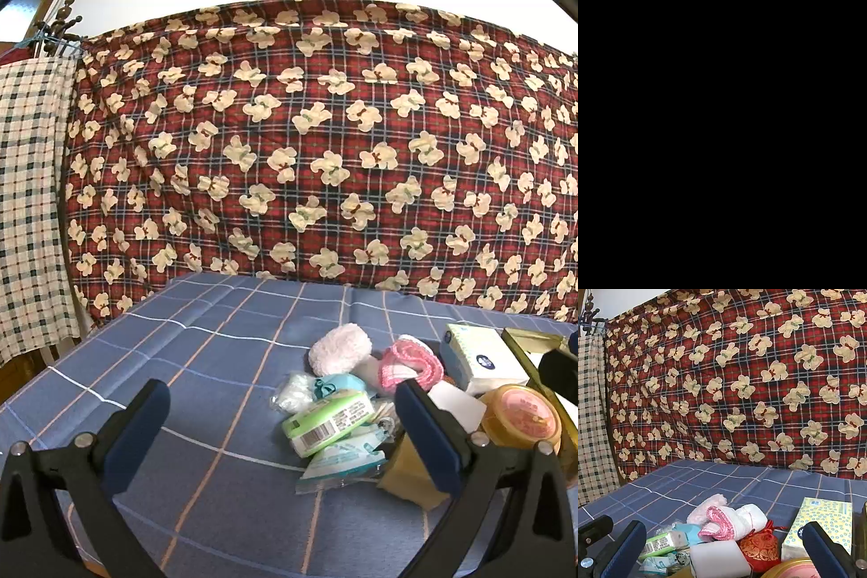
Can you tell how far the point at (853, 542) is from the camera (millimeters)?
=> 217
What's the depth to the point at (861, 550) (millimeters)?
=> 171
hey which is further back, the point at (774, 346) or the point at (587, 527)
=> point at (774, 346)
